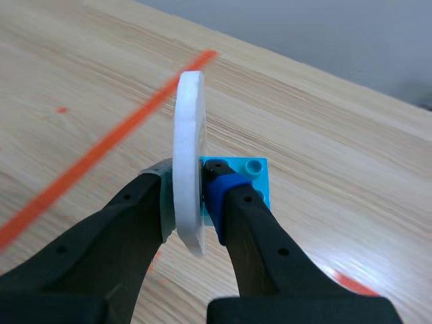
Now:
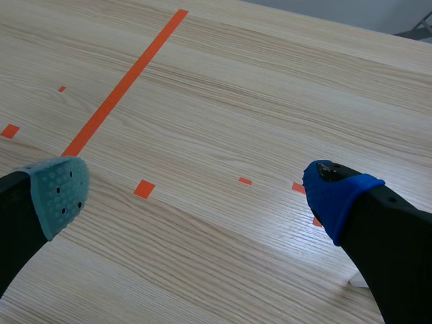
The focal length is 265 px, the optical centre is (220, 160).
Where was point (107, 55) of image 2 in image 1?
[123, 83]
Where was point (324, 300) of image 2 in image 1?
out of view
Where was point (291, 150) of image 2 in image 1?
[330, 228]
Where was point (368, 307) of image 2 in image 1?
out of view
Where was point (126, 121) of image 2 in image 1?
[131, 161]
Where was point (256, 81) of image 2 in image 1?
[289, 138]
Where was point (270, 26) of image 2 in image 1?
[305, 82]
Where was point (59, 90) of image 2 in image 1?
[58, 111]
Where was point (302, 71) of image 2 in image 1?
[340, 135]
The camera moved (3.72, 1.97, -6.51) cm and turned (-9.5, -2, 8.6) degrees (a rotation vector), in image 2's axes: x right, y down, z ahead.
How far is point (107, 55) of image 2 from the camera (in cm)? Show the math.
In image 1: (123, 83)
Lens distortion: small
With the camera's turn undone = (123, 83) rotated by (9.5, 2, -8.6) degrees = (114, 50)
Parallax in x = 114 - 107 = 7 px, too small to triangulate
Estimated depth ≈ 41.9 cm
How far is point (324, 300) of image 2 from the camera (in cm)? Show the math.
In image 1: out of view, so can't triangulate
Estimated depth ≈ 25.6 cm
